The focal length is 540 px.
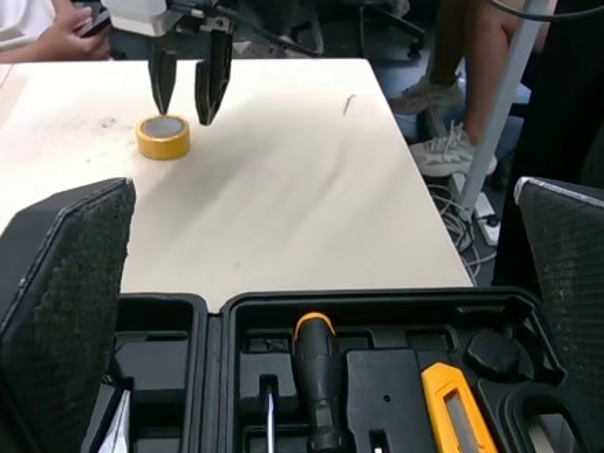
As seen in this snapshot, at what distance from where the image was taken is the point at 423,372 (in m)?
0.294

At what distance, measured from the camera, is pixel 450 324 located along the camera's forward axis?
1.079ft

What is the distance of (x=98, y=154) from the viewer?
49.7 centimetres

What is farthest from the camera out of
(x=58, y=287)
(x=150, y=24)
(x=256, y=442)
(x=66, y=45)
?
(x=66, y=45)

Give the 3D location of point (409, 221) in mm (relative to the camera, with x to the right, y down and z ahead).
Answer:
(87, -4, 442)

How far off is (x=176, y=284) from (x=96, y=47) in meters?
0.578

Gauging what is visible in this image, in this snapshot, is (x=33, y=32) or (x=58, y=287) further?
(x=33, y=32)

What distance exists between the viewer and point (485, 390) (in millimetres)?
291

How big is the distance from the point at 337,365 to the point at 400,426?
0.150 ft

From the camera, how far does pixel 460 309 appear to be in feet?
1.066

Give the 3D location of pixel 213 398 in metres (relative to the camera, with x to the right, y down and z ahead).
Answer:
(-0.045, 0.087, 0.271)

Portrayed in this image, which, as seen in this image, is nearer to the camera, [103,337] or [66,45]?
[103,337]

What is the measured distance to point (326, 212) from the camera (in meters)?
0.446

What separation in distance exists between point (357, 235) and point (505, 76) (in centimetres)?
89.3

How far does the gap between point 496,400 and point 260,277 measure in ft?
0.555

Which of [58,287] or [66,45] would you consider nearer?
[58,287]

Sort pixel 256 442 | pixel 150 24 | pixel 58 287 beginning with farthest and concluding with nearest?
pixel 150 24, pixel 256 442, pixel 58 287

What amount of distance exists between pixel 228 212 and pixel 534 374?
0.253 metres

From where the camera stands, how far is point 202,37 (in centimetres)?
39.6

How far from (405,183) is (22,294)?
448mm

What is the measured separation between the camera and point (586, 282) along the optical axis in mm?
79

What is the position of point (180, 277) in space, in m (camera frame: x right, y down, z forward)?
(-0.084, 0.035, 0.368)

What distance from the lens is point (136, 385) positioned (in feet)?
0.895
